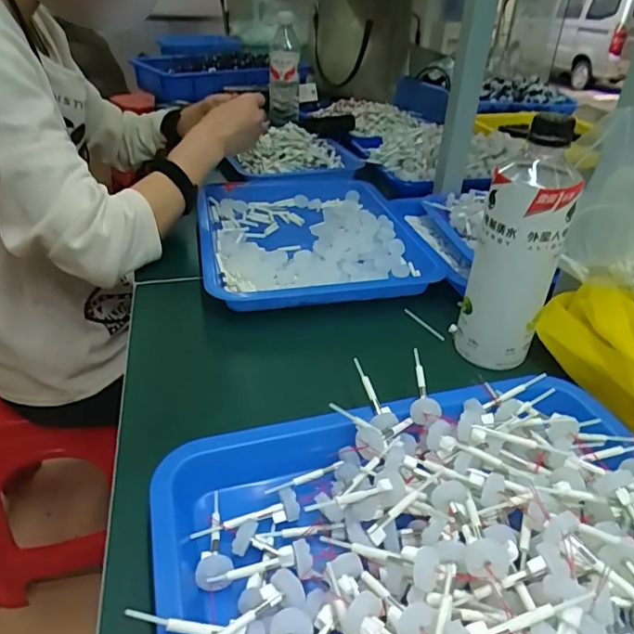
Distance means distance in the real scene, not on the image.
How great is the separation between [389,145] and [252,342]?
1.799ft

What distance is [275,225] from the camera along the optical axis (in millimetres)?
734

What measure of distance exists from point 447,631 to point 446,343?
1.007 ft

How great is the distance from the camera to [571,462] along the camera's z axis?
1.053 feet

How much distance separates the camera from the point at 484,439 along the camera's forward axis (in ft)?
1.10

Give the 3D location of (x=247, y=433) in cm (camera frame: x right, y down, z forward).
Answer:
(-4.8, 8.1, 36.0)

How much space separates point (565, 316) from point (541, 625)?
11.98 inches

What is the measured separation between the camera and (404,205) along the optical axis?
764 mm

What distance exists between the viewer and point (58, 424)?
0.81 metres

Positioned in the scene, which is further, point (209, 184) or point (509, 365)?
point (209, 184)

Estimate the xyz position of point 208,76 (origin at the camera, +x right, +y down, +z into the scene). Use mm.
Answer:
(-291, -644, 1389)

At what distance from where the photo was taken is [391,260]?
2.071 ft

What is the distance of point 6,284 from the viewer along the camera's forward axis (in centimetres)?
67.6

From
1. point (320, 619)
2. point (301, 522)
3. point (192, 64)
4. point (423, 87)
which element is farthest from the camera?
point (192, 64)

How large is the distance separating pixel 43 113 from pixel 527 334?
20.45 inches

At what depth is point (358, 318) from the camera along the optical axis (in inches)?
21.02

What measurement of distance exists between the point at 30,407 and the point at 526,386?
713 millimetres

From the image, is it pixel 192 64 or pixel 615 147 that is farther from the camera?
pixel 192 64

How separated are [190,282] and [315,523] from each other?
35.6 cm

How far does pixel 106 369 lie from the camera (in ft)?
2.48

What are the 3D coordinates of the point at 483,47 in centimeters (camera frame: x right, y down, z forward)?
(22.4, -36.3, 69.9)

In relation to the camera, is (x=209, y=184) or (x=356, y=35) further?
(x=356, y=35)

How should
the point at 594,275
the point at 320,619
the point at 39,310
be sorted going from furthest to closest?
the point at 39,310, the point at 594,275, the point at 320,619
